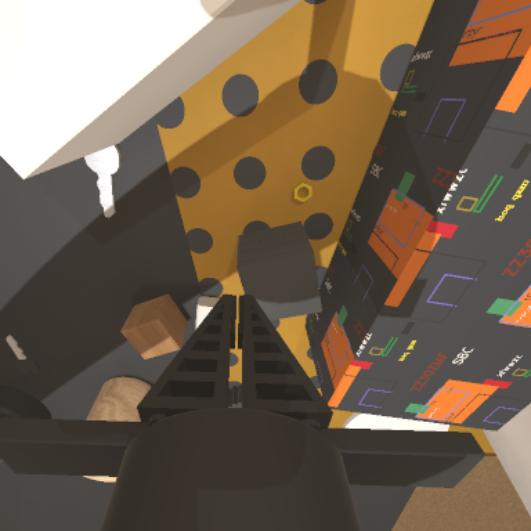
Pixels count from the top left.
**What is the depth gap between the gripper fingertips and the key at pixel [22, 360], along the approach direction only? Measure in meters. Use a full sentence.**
The along-axis distance from the fingertips to the key at pixel [22, 360] works out to 0.063 m.

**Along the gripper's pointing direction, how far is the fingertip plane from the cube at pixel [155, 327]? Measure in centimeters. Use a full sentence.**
Only counting the approach direction, the cube at pixel [155, 327] is forward of the fingertip plane by 3.4 cm.

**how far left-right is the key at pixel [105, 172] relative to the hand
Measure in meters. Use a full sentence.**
Laterally, the key at pixel [105, 172] lies away from the gripper tips by 0.077 m left.

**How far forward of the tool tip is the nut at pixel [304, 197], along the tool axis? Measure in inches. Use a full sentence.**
Looking down the gripper's axis, the fingertips are behind the nut at pixel [304, 197] by 2.3 in.

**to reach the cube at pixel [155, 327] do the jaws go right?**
no

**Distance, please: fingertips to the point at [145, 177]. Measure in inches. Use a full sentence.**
Distance from the claw tips to the point at [145, 177] is estimated at 3.7 in.

